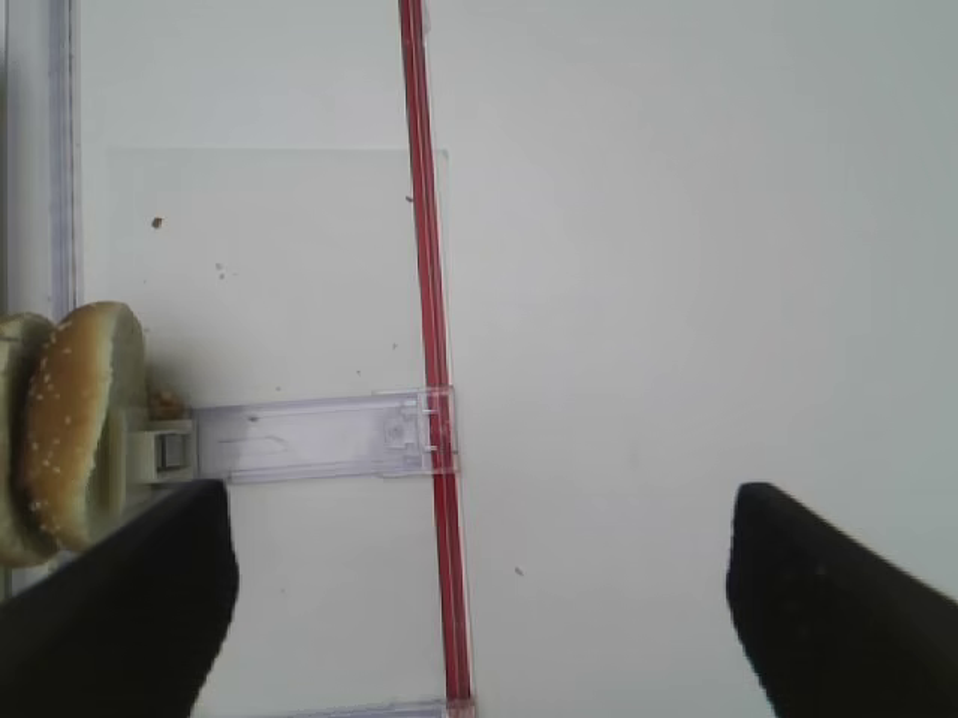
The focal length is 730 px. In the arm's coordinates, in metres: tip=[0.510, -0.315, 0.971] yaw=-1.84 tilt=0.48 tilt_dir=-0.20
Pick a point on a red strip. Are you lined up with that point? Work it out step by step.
Red strip: pixel (436, 450)
Where the gripper would land: (493, 455)
Error right in the picture ≈ -0.026 m
Error up in the picture ≈ 0.002 m
Picture right, in the arm's axes = (cos(yaw), sin(yaw)) = (cos(-1.84), sin(-1.84)) = (-0.266, -0.964)
Picture up, in the arm's axes = (-sin(yaw), cos(yaw)) = (0.964, -0.266)
Move = error right × picture right + error up × picture up = -0.026 × (-0.266, -0.964) + 0.002 × (0.964, -0.266) = (0.009, 0.025) m
Target = tip + move = (0.510, -0.315) + (0.009, 0.025) = (0.519, -0.290) m
Distance to move = √(0.009² + 0.025²) = 0.027 m
Lined up (within 0.02 m)? 0.027 ≥ 0.02, so no
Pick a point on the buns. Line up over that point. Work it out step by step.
Buns: pixel (75, 421)
Where the gripper would land: (493, 455)
Error right in the picture ≈ -0.136 m
Error up in the picture ≈ 0.016 m
Picture right, in the arm's axes = (cos(yaw), sin(yaw)) = (cos(-1.84), sin(-1.84)) = (-0.266, -0.964)
Picture up, in the arm's axes = (-sin(yaw), cos(yaw)) = (0.964, -0.266)
Move = error right × picture right + error up × picture up = -0.136 × (-0.266, -0.964) + 0.016 × (0.964, -0.266) = (0.052, 0.127) m
Target = tip + move = (0.510, -0.315) + (0.052, 0.127) = (0.562, -0.188) m
Distance to move = √(0.052² + 0.127²) = 0.137 m
Lined up already (within 0.02 m)? 0.137 ≥ 0.02, so no
